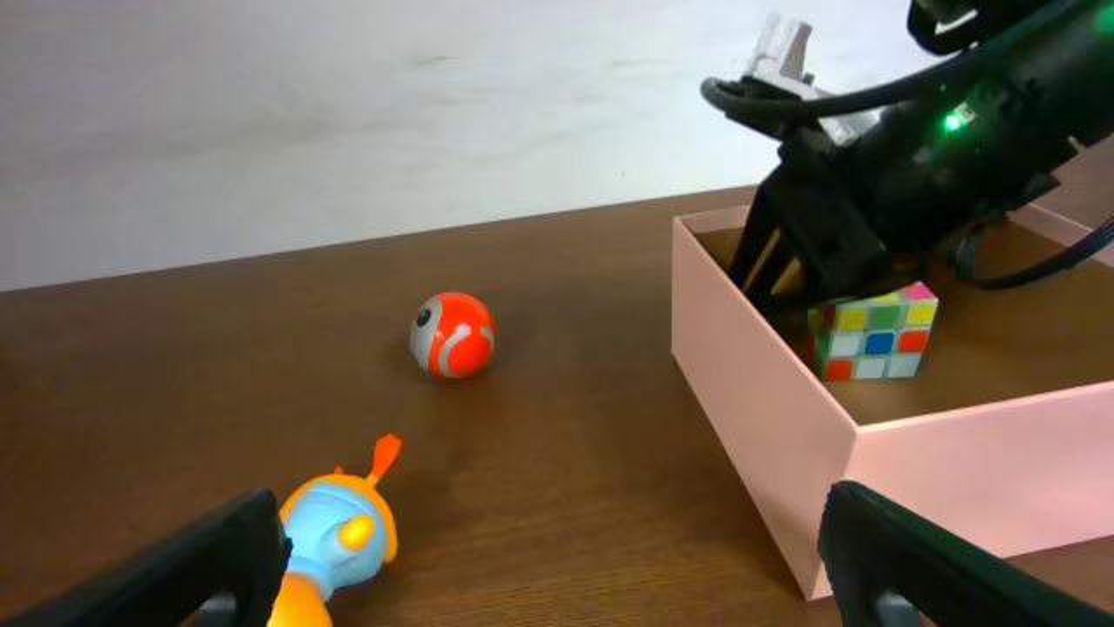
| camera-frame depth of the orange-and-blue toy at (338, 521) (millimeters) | 248 |
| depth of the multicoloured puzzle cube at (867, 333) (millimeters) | 329 |
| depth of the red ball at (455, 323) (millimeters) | 378 |
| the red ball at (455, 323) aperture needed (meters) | 0.06 |
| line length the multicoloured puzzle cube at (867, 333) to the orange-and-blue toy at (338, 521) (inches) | 12 |
